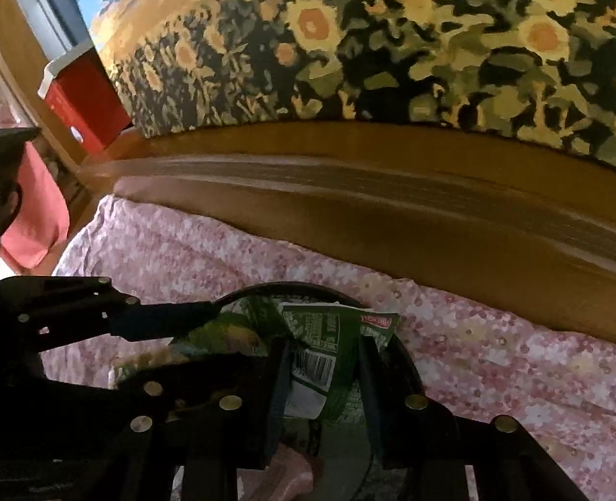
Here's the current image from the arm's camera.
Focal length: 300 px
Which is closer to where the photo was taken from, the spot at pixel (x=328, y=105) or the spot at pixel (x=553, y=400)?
Out of the spot at pixel (x=328, y=105) and the spot at pixel (x=553, y=400), closest to the camera is the spot at pixel (x=553, y=400).
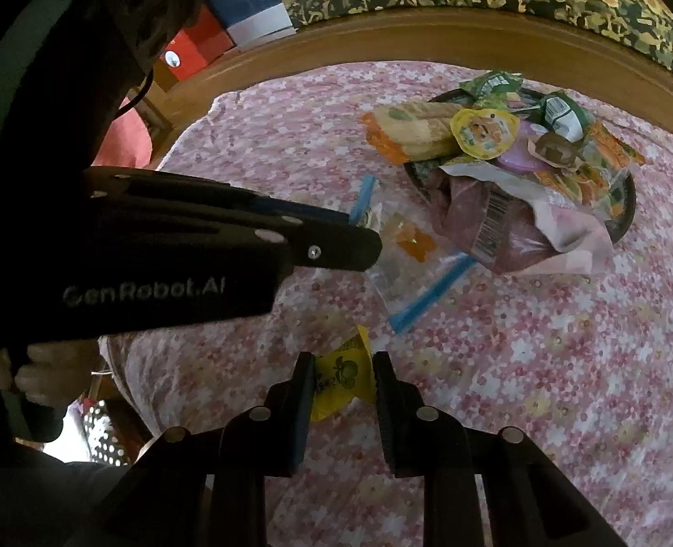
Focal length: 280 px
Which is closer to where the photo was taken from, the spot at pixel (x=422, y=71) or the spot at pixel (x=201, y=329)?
Out of the spot at pixel (x=422, y=71) and the spot at pixel (x=201, y=329), closest to the camera is the spot at pixel (x=201, y=329).
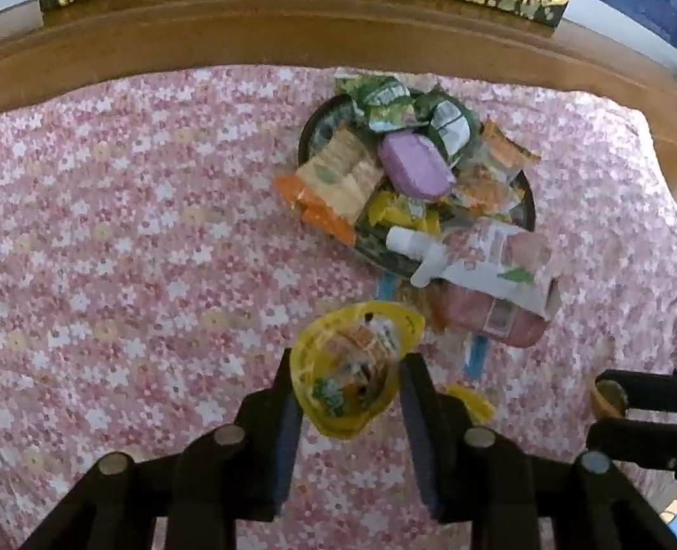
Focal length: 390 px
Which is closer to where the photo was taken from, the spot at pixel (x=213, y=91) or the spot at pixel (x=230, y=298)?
Out of the spot at pixel (x=213, y=91) and the spot at pixel (x=230, y=298), closest to the camera is the spot at pixel (x=230, y=298).
